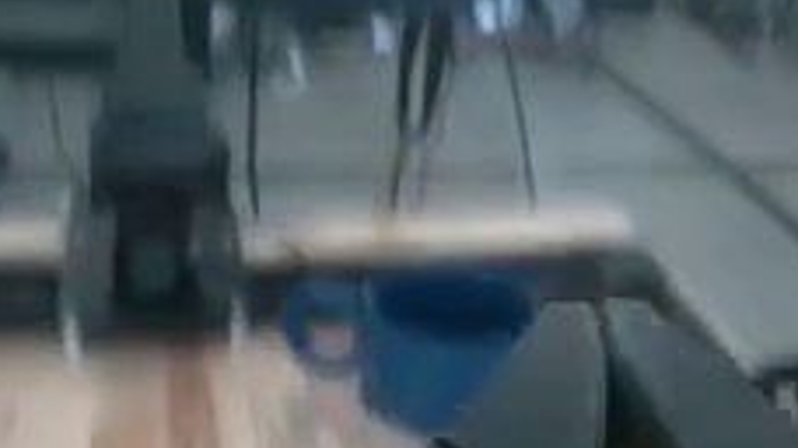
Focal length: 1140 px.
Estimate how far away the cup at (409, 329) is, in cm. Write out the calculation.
Actual span ≈ 9.2 cm
Edges: (409, 274), (409, 428)
Span in the image = 428 − 274 = 154 px
Distance = focal length × actual span / span in the image = 1140 × 9.2 / 154 = 68.1 cm
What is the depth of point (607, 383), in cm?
8.7
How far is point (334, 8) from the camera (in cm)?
126.2
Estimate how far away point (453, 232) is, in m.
0.93
